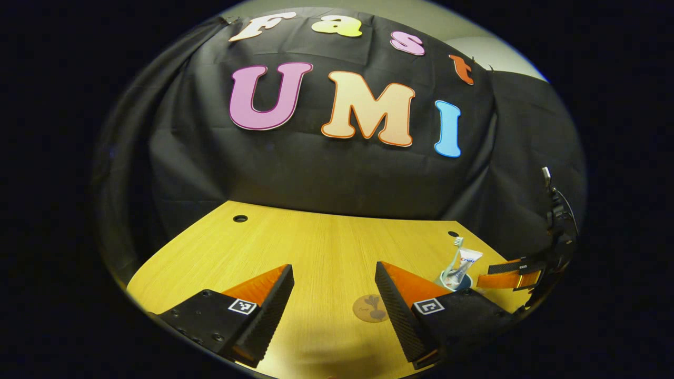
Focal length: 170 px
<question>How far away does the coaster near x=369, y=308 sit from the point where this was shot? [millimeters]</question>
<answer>238mm</answer>
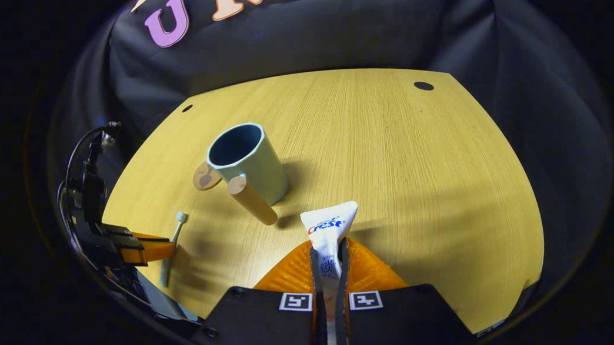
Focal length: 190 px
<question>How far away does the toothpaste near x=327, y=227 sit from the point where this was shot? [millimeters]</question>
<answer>142mm</answer>
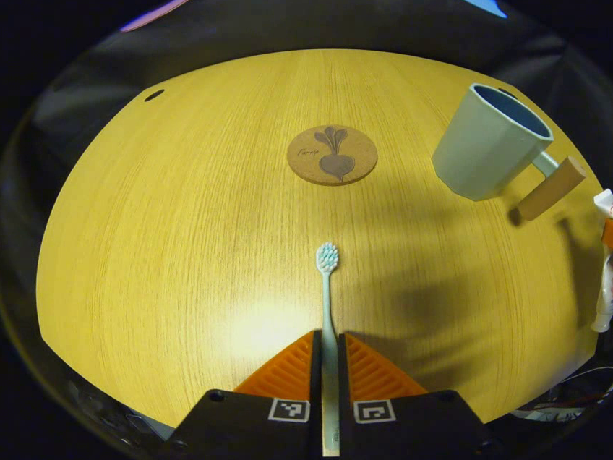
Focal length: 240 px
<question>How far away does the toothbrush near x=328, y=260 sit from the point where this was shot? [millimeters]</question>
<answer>151mm</answer>
